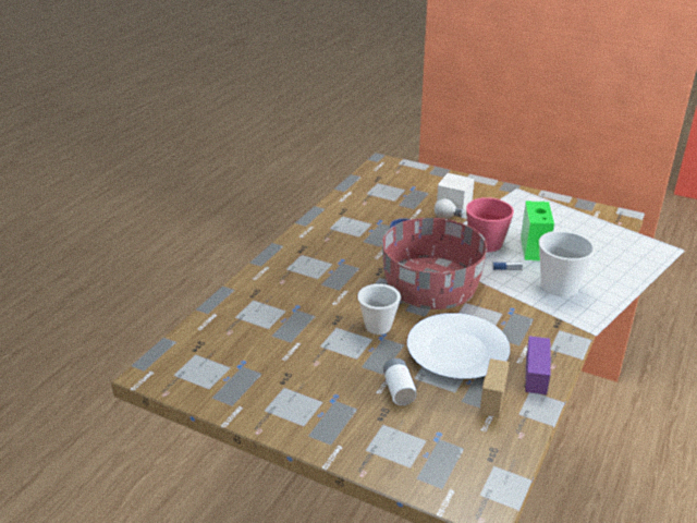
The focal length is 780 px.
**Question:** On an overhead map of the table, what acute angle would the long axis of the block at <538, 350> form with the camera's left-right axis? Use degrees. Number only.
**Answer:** 78

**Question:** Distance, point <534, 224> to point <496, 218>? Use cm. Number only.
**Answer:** 10.3

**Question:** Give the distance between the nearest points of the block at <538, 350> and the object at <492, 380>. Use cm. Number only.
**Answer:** 2.7

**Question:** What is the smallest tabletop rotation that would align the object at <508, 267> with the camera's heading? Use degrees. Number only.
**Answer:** 88

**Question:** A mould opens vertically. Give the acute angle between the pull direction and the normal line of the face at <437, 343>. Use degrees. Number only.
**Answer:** 1

